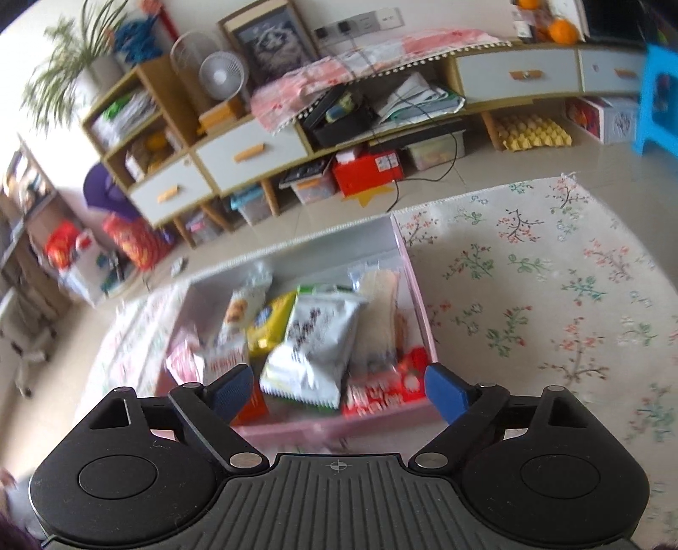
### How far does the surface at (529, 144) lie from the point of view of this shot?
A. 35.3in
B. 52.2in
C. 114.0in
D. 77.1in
A

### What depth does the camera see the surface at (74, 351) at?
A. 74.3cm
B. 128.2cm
B

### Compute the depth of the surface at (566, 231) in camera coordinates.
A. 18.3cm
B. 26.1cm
B

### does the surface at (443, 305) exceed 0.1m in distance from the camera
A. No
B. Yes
B

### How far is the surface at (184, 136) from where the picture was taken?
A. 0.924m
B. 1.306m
A

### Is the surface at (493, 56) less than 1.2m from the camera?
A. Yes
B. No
A

